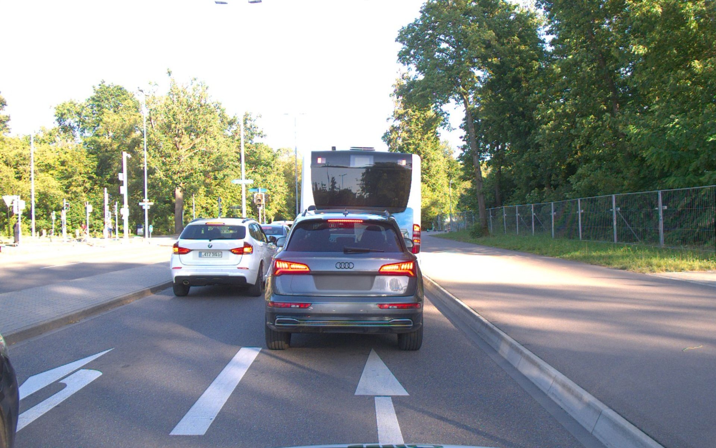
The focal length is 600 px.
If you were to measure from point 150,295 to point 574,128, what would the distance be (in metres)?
27.9

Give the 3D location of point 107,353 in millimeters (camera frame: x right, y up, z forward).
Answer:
(-3011, -1484, 7061)

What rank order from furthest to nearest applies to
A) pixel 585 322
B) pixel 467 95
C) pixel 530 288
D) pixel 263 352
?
1. pixel 467 95
2. pixel 530 288
3. pixel 585 322
4. pixel 263 352

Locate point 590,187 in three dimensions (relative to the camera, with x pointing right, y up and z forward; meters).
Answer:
(10.74, 1.49, 28.60)

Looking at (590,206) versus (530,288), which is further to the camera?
(590,206)

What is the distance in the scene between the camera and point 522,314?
8729mm

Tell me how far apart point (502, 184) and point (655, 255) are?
3723 cm

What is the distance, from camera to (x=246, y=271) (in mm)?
11613

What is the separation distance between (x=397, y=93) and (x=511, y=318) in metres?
35.9

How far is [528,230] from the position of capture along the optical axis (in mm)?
35414

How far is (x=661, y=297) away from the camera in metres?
9.94

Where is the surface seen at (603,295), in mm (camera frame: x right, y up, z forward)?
(4169, -1236, 10463)

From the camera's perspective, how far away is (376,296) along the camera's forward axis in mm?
6536

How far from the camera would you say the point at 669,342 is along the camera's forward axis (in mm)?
6553

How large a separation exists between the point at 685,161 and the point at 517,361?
1631 cm

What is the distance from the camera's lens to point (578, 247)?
21780mm

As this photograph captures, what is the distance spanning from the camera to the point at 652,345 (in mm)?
6416

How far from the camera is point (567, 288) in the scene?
1163 centimetres

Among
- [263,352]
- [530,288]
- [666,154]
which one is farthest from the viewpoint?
[666,154]

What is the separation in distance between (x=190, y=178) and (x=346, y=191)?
194 ft

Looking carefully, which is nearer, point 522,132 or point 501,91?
point 522,132

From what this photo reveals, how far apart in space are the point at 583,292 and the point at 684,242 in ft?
40.1

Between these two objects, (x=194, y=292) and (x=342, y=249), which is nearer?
(x=342, y=249)
